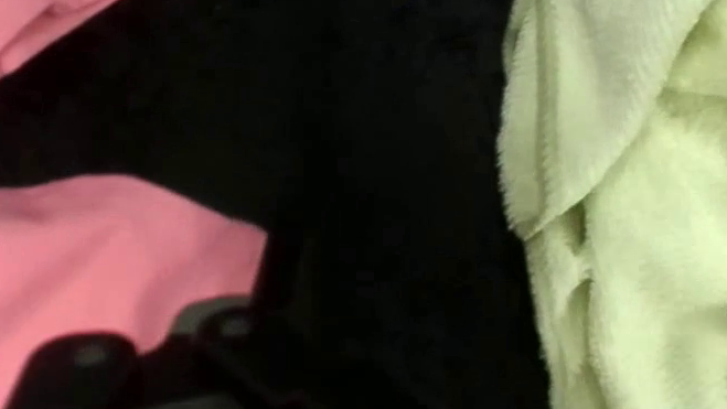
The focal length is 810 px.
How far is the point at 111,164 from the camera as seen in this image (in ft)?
0.774

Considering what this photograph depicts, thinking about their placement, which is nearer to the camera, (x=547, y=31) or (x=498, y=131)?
(x=547, y=31)

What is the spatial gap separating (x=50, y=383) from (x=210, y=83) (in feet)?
0.487

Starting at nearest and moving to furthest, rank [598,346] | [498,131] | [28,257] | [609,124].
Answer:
[28,257]
[609,124]
[598,346]
[498,131]

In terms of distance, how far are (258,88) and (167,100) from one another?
0.027 metres

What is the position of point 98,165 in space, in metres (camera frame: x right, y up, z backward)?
(-0.076, 0.011, -0.235)

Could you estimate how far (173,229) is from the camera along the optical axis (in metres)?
0.196

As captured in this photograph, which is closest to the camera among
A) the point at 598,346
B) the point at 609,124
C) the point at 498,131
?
the point at 609,124

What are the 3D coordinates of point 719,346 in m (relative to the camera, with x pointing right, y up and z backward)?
(0.101, -0.040, -0.233)

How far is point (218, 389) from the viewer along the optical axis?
0.110 metres

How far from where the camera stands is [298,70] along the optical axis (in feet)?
0.796

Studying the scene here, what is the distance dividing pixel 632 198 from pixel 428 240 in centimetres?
6.0

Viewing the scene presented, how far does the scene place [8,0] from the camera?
19.6 centimetres

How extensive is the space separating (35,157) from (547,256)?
14.7 cm

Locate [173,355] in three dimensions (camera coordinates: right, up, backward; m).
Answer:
(-0.027, -0.021, -0.118)

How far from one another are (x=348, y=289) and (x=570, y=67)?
90mm

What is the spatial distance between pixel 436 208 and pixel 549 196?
1.61 inches

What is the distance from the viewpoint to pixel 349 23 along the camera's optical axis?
0.245 m

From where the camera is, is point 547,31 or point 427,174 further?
point 427,174

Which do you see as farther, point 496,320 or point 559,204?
point 496,320

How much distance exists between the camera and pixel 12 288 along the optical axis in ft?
0.593

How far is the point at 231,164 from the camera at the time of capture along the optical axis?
0.239 m

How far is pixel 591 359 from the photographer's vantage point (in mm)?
231
